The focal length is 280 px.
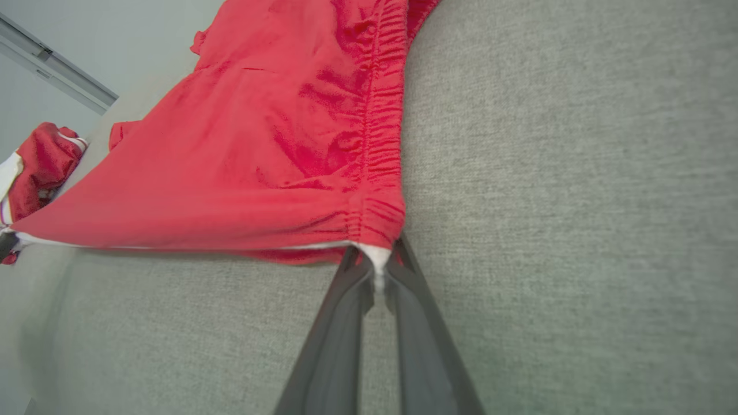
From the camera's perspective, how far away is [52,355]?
220 millimetres

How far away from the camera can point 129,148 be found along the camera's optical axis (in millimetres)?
237

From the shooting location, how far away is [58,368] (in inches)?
8.20

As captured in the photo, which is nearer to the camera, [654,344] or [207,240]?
[654,344]

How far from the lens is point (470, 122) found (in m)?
0.12

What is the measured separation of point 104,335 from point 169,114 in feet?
0.56

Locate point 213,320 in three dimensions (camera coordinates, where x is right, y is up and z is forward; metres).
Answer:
(-0.078, -0.058, 0.142)

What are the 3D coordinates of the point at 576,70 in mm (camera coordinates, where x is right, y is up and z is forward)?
(82, 53, 110)

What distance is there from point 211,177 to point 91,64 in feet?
3.53

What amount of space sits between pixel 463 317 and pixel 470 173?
0.174ft

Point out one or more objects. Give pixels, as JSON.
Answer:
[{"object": "elastic waistband", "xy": [377, 230]}]

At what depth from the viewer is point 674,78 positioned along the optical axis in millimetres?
93

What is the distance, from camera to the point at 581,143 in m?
0.10

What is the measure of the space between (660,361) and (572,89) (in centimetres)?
9.3

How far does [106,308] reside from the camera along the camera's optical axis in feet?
0.65

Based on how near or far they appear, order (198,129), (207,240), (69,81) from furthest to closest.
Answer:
(69,81)
(198,129)
(207,240)

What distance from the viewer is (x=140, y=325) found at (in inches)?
6.70

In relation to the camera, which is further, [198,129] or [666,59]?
[198,129]
